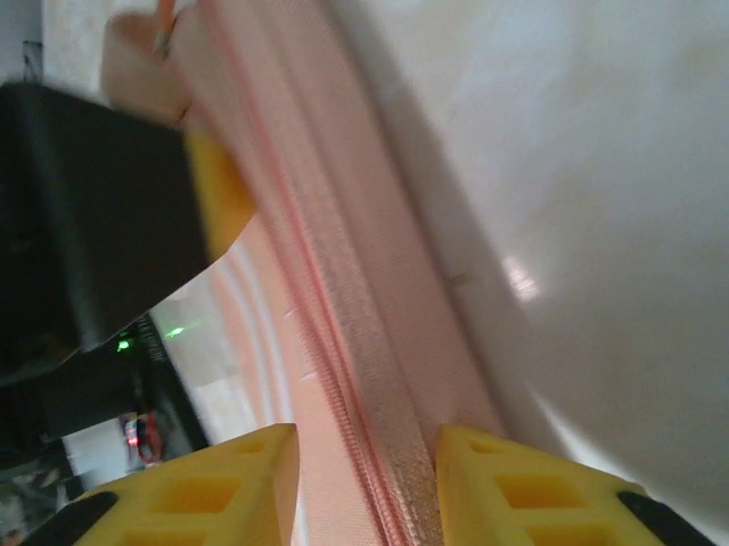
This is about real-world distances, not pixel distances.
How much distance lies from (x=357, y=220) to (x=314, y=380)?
7.4 centimetres

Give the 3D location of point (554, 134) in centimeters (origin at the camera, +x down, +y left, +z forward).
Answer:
(-2.8, -3.7, 8.8)

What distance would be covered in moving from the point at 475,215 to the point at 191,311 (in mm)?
180

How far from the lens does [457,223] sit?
0.108m

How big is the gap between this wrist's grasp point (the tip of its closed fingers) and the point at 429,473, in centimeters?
1.8

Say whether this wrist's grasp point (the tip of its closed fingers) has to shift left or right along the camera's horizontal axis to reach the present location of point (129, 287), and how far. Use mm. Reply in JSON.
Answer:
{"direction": "left", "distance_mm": 56}

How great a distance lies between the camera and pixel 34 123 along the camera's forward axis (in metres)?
0.091

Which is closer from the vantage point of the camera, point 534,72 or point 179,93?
point 534,72

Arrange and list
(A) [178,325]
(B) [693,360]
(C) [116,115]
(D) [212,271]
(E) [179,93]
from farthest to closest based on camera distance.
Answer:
(A) [178,325], (D) [212,271], (E) [179,93], (C) [116,115], (B) [693,360]

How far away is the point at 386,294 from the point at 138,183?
6.4cm

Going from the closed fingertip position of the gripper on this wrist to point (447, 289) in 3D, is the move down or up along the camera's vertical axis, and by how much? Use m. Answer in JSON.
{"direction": "up", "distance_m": 0.032}

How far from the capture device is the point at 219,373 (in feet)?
0.745

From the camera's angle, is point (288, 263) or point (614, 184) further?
point (288, 263)

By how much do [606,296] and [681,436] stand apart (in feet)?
0.094

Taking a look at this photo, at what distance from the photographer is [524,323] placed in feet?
0.329

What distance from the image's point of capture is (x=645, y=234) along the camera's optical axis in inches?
3.14

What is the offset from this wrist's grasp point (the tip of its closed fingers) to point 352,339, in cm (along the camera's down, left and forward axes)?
(-2.1, 0.3, 1.2)

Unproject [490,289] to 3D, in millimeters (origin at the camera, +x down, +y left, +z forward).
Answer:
(3, -29, 105)

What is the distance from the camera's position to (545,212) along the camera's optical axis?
0.302 ft

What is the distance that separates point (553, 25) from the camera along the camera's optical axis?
8.4 centimetres

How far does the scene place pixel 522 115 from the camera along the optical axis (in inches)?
3.61

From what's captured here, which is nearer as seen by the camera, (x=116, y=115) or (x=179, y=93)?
(x=116, y=115)

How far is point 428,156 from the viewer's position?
11.0cm

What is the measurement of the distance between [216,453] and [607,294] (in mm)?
78

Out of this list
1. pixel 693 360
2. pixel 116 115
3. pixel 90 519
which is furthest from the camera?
pixel 116 115

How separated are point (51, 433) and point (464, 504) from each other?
0.898 feet

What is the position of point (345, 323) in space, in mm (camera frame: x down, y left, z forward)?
(11, 4, 106)
